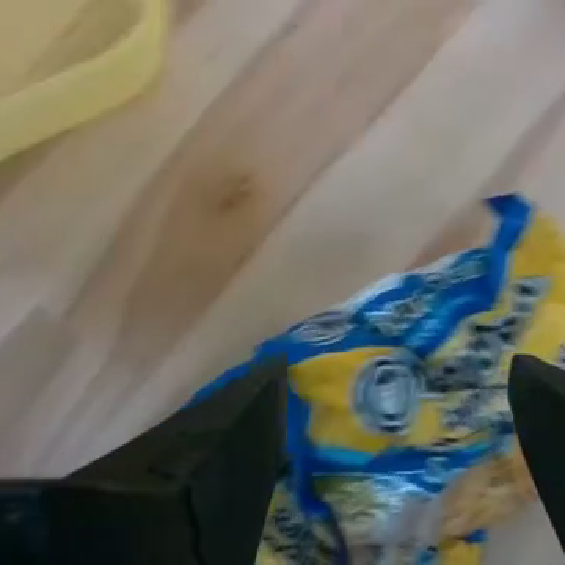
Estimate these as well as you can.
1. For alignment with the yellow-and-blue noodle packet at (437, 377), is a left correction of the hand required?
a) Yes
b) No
b) No
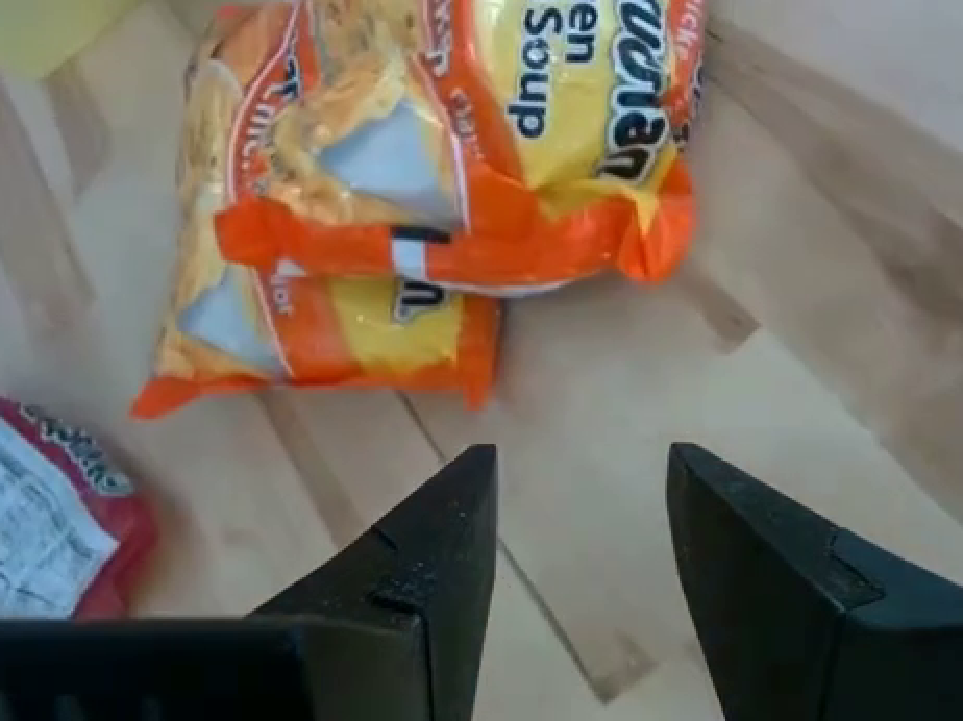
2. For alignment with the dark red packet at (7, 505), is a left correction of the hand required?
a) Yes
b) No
a) Yes
